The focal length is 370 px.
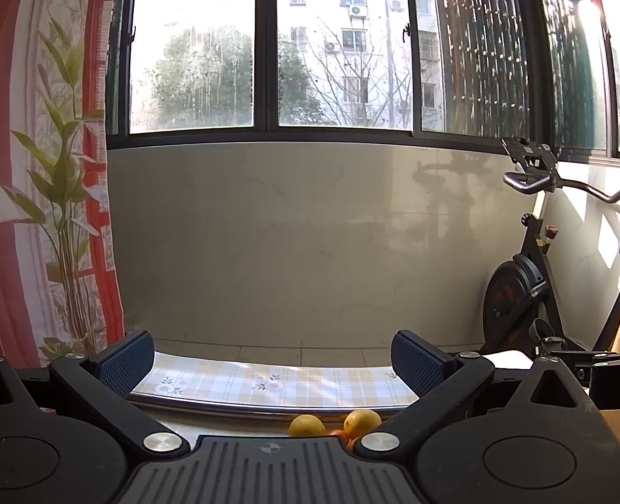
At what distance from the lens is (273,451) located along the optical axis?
5.9 cm

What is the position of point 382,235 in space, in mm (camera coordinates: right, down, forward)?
(335, -75, 1677)

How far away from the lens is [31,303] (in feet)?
2.446

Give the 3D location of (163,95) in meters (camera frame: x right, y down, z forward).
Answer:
(-0.738, -0.807, 1.663)

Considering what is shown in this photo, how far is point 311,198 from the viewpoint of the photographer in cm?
163.6

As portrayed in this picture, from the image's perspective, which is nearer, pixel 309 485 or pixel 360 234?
pixel 309 485

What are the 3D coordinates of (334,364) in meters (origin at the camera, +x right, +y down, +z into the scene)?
(0.125, 0.534, 1.708)

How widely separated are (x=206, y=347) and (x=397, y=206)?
3.775ft

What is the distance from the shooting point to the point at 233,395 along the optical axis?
0.649 meters

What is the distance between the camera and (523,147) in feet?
4.276

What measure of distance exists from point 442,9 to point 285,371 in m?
1.932

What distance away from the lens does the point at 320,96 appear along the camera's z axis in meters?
1.676

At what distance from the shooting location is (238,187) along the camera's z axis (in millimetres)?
1624

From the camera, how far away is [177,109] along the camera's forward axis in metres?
1.686

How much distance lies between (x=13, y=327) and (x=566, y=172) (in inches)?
79.81

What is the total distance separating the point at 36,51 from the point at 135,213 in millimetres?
1062

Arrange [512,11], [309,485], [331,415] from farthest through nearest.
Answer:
[512,11], [331,415], [309,485]

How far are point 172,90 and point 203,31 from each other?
35.0cm

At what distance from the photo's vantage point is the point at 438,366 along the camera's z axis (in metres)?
0.104

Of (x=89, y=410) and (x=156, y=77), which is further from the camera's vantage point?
(x=156, y=77)

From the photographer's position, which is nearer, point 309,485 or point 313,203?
point 309,485

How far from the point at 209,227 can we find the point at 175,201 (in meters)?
0.204

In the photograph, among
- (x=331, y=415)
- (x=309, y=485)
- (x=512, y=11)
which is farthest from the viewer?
(x=512, y=11)
